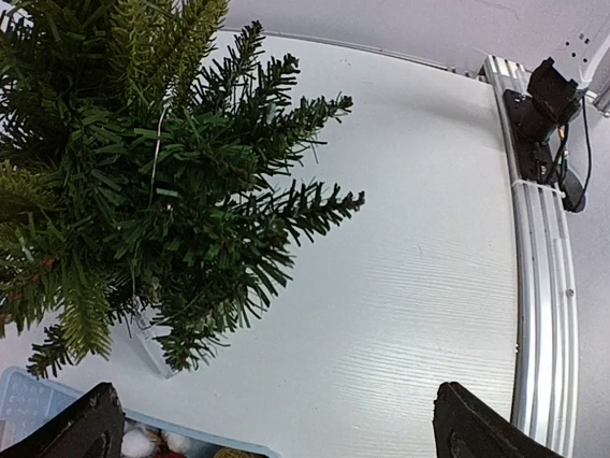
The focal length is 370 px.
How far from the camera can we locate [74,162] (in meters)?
0.117

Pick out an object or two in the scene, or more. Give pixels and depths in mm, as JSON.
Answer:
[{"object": "tree", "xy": [130, 152], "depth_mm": 116}, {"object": "rail", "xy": [532, 291], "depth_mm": 418}]

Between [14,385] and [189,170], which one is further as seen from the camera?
[14,385]

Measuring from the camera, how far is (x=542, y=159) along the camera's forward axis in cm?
50.1

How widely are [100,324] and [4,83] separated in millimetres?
99

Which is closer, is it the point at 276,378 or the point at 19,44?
the point at 19,44

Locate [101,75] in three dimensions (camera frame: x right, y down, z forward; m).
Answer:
(-0.077, -0.058, 0.116)

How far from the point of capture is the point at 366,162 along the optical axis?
502 mm

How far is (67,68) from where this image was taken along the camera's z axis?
0.107 metres

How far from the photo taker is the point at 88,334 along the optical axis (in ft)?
0.353

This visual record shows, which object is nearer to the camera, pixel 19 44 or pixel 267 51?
pixel 19 44

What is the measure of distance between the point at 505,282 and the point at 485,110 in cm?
31.6

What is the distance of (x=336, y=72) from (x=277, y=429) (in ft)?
1.772

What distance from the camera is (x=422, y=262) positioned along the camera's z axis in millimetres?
440

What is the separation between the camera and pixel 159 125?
11.5 centimetres

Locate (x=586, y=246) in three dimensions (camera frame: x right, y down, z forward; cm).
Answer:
(44.2, 3.0, 45.7)

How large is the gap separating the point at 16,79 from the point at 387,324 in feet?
1.318

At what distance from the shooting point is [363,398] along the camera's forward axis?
14.41 inches
